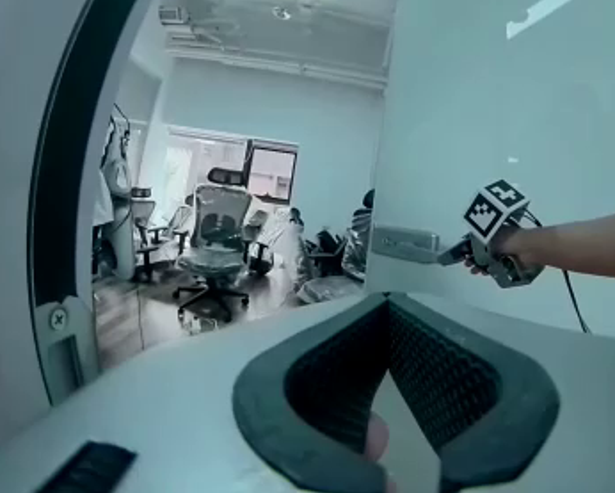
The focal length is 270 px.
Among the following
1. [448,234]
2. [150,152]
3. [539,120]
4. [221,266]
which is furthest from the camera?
[150,152]

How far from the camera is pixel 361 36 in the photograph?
9.388 feet

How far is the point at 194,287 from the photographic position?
107.68 inches

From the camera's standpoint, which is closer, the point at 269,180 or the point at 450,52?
the point at 450,52

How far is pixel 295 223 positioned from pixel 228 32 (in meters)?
2.763

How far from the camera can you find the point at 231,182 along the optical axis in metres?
2.686

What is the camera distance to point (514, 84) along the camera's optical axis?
37.5 centimetres

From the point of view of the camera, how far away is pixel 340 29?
279.2 centimetres

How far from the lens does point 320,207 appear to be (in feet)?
12.404

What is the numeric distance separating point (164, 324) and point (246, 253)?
0.996m

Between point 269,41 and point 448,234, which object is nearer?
point 448,234

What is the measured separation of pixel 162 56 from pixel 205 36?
667 mm

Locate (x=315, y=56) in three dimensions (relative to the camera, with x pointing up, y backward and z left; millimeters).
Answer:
(2541, -3066, 7)

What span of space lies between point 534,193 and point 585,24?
400mm

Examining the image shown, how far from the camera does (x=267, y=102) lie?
3.590 meters

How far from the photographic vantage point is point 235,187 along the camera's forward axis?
2682mm

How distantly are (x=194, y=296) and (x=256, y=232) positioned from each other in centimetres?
86.8

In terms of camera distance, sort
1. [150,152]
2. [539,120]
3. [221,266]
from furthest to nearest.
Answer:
[150,152], [221,266], [539,120]

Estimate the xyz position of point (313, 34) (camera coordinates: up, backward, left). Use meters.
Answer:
(2.874, -2.990, 0.060)

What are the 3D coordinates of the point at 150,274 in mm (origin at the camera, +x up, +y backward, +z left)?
(-372, -2975, 1715)

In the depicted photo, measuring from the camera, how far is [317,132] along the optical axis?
360.2 cm

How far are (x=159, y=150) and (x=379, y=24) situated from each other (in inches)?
139.49

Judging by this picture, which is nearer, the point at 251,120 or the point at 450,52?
the point at 450,52
